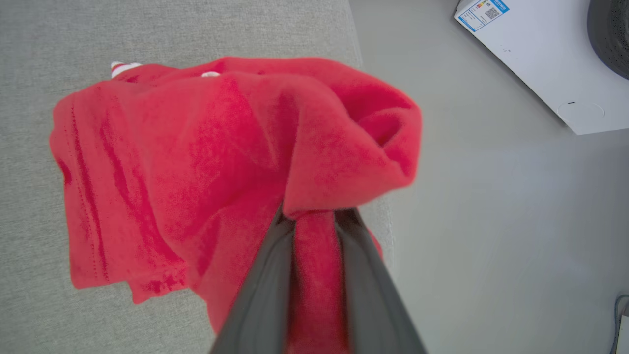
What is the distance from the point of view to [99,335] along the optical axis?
0.497 ft

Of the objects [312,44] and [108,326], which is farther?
[312,44]

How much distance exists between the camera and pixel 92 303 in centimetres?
15.0

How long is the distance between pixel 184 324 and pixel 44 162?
14.0 cm

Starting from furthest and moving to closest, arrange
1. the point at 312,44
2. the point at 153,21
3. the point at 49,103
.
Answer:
the point at 312,44, the point at 153,21, the point at 49,103

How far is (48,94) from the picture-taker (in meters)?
0.14

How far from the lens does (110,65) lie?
0.16 metres

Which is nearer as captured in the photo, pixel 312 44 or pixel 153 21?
pixel 153 21

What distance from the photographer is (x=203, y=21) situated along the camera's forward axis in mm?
176

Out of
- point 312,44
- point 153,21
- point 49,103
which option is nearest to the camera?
point 49,103

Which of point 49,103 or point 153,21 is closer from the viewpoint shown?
point 49,103

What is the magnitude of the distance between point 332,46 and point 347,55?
1.6cm

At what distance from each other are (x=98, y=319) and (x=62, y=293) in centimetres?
2.8

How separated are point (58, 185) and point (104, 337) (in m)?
0.10

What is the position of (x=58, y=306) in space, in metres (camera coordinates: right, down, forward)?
(-0.164, 0.085, 0.145)

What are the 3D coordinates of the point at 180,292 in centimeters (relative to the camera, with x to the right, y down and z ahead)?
(-9.4, 8.4, 16.8)

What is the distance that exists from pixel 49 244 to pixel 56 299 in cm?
3.6

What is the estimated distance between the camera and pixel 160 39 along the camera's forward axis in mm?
166

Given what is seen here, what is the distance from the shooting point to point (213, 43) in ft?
0.58

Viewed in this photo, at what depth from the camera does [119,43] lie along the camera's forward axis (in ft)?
0.52

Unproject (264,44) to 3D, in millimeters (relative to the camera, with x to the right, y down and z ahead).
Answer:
(-38, -104, 190)

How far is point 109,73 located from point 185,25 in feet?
0.20

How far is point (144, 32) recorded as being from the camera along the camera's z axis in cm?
16.3
